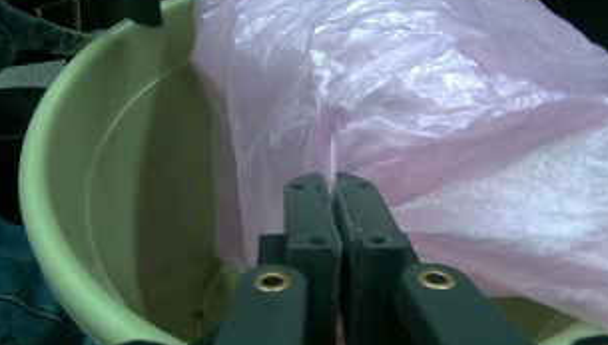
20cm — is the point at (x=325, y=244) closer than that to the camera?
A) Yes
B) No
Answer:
A) Yes
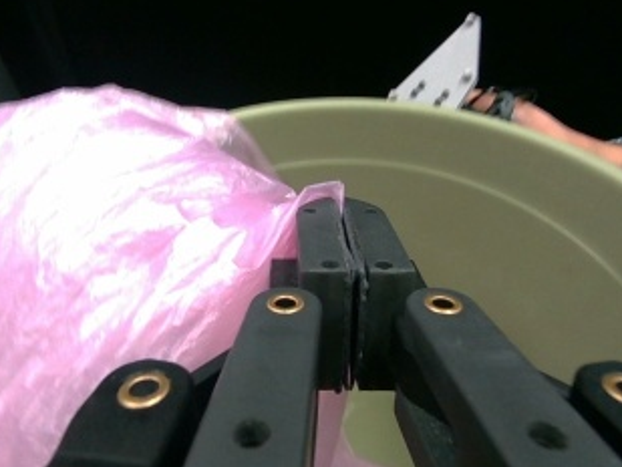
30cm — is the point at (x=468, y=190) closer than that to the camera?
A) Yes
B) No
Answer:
A) Yes
